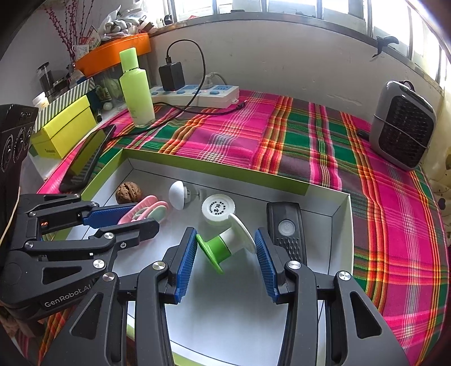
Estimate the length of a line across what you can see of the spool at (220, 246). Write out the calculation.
Real size ≈ 3.0 cm
Edges: (206, 256), (247, 230)
Size in pixels = √((247 - 206)² + (256 - 230)²) = 49 px
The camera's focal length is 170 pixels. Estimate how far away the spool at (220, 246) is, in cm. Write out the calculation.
Depth = focal length · real size / size in pixels = 170 · 3.0 / 49 = 10.4 cm
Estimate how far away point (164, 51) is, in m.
0.41
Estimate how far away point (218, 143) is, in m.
0.22
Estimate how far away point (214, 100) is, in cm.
29.4
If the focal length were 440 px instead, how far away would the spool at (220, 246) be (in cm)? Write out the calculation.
Depth = focal length · real size / size in pixels = 440 · 3.0 / 49 = 26.9 cm
